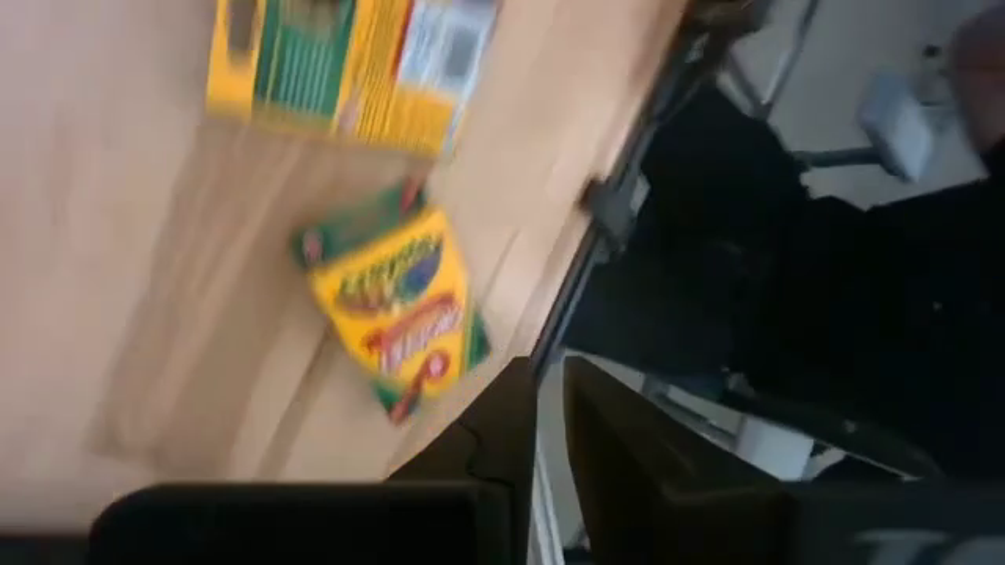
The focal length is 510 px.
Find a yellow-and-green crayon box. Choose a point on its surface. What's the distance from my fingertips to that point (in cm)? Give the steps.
Where the fingertips would meet: at (552, 376), depth ≈ 11.0 cm
Yellow-and-green crayon box: at (379, 256), depth ≈ 24.1 cm
Forward = object depth - fingertip depth = 24.1 - 11.0 = 13.1 cm
Right of the fingertips ≈ -7.0 cm
Down from the fingertips ≈ -3.4 cm
Straight-line distance = sqrt(forward^2 + right^2 + down^2) = sqrt(13.1^2 + (-7.0)^2 + (-3.4)^2) = 15.2 cm
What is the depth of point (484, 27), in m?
0.242
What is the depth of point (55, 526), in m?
0.206
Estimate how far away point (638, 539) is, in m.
0.063
